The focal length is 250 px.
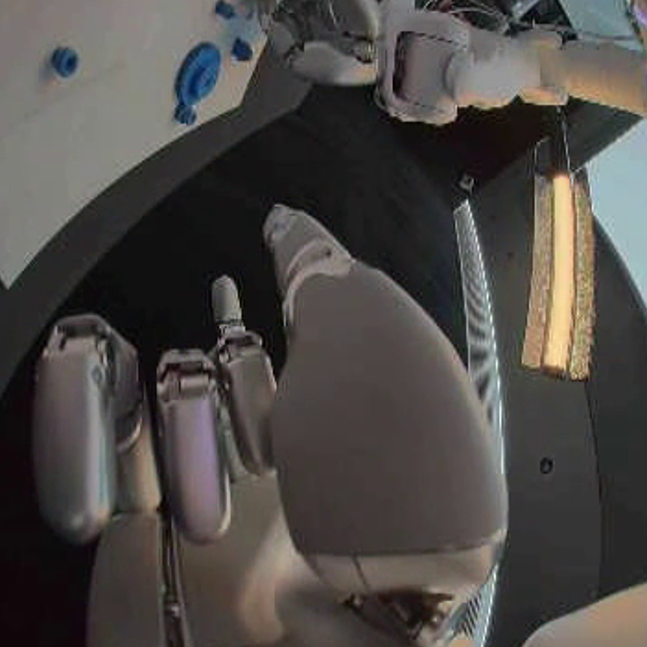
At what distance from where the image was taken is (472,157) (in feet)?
7.365

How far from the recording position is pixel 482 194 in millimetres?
2339

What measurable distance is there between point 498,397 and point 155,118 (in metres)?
1.799

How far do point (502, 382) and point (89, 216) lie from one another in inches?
73.77

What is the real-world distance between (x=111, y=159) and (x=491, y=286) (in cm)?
224.0

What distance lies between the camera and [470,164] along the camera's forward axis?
90.36 inches

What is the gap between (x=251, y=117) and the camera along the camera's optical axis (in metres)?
0.454

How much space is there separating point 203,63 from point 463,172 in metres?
2.980

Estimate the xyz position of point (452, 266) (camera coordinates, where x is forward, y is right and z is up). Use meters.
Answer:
(1.968, 1.110, 0.388)

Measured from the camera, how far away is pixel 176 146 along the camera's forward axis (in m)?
0.276

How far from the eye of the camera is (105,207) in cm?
20.4

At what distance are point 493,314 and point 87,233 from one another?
212.0 cm

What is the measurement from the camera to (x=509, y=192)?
2034 millimetres

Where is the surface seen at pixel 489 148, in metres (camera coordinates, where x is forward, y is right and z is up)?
(2.138, 1.842, 1.507)

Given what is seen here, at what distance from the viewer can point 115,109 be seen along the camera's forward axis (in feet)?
0.432

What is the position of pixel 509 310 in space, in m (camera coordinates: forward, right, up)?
(1.552, 1.372, 0.076)

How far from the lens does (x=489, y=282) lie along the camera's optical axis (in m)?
1.797

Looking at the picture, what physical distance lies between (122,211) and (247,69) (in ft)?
0.818
